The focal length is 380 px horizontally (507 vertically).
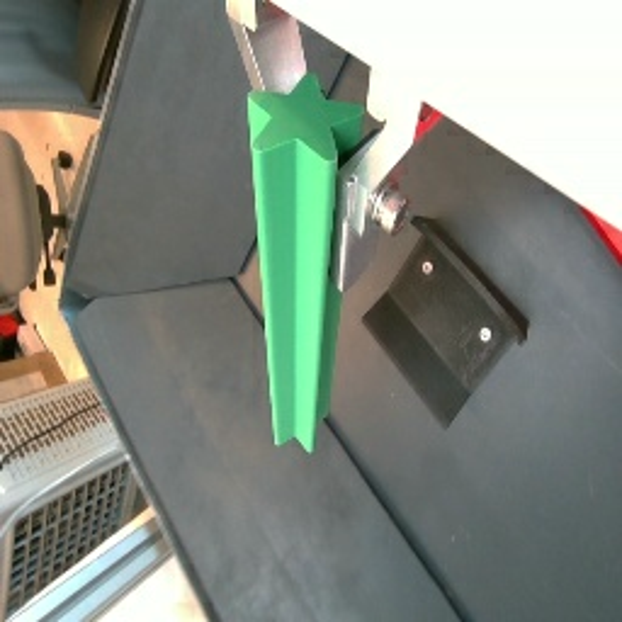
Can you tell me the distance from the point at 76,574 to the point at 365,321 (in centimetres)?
38.3

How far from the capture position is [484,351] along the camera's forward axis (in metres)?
0.38

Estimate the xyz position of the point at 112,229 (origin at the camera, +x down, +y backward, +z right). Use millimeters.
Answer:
(-81, -499, -253)

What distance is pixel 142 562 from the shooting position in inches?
18.03

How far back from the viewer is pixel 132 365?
1.655 ft

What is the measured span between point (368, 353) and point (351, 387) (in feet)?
0.13

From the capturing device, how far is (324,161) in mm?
104

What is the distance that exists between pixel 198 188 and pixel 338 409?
0.906 ft

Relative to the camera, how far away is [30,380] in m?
2.09

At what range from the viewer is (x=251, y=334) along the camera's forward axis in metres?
0.52

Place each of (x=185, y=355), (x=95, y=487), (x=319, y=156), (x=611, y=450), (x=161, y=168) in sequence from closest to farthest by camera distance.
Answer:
1. (x=319, y=156)
2. (x=611, y=450)
3. (x=161, y=168)
4. (x=185, y=355)
5. (x=95, y=487)

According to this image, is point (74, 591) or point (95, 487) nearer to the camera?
point (74, 591)

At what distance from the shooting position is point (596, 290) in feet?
1.08

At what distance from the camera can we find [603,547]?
0.34 meters

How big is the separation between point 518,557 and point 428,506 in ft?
0.30

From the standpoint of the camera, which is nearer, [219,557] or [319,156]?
[319,156]

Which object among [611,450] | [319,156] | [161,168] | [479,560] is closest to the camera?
[319,156]

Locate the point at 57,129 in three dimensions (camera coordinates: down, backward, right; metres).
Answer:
(-0.847, -2.342, -1.540)

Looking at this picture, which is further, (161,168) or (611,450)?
(161,168)

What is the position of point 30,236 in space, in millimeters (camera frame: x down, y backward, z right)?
(-237, -1603, -1168)

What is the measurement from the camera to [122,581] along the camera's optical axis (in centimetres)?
43.7

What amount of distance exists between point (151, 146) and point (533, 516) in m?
0.52

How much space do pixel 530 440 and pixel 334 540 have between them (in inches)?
8.85
